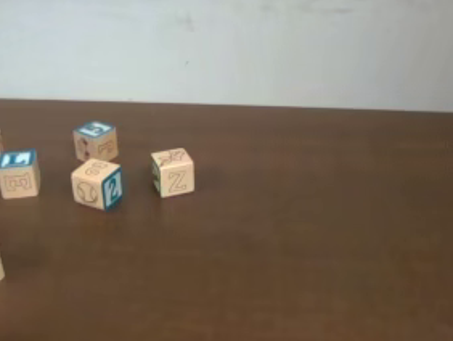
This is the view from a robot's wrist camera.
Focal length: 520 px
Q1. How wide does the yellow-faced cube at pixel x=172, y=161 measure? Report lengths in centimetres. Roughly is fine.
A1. around 4 centimetres

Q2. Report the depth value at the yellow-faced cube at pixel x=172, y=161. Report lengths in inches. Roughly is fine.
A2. around 18 inches

